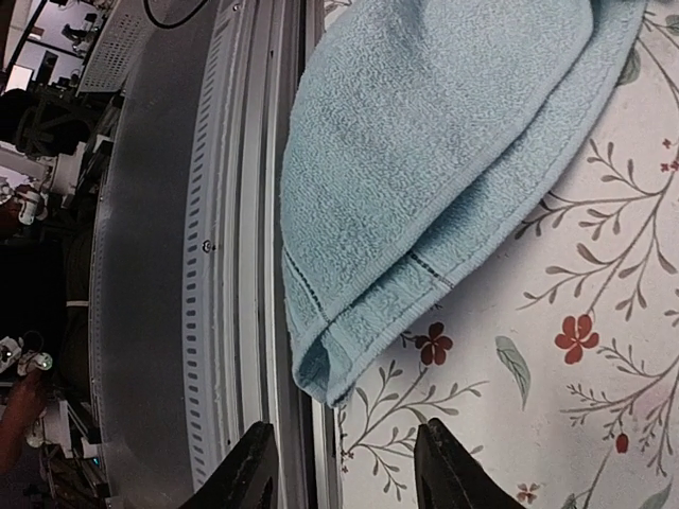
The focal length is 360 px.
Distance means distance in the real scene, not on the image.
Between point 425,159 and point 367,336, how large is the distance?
0.251ft

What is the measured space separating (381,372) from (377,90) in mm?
137

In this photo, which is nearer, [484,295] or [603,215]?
[603,215]

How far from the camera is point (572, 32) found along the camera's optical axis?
12.4 cm

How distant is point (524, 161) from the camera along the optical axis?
13.6 centimetres

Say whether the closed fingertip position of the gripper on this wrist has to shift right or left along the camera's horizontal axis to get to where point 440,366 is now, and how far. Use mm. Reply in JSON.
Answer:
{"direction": "right", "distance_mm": 43}

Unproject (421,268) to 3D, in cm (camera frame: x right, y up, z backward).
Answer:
(3.2, -0.6, -14.0)

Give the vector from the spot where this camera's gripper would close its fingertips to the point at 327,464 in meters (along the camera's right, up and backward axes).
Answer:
(-0.009, -0.069, -0.089)

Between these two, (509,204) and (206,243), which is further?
(206,243)

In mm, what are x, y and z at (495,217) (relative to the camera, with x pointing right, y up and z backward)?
(62, 14, -135)

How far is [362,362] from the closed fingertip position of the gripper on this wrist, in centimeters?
4.0

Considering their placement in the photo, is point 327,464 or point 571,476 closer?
point 571,476

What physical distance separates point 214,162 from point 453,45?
0.705 ft

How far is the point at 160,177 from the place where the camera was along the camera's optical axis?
1.252 ft

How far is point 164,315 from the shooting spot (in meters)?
0.323

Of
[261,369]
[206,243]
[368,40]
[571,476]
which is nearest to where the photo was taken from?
[571,476]

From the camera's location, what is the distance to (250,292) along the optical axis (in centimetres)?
24.0

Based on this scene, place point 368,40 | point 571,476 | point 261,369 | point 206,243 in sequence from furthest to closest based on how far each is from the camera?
point 206,243
point 261,369
point 368,40
point 571,476

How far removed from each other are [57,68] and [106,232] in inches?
123.41

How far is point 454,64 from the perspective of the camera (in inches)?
6.34

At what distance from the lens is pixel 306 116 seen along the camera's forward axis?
0.553ft

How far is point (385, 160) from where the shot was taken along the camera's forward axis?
0.151 meters

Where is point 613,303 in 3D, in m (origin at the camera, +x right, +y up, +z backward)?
(0.103, -0.019, -0.109)

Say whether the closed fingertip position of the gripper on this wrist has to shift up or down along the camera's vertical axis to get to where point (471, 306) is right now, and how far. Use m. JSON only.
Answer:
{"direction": "up", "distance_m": 0.029}

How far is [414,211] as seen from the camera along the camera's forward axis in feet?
0.461

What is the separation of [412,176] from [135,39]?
759 millimetres
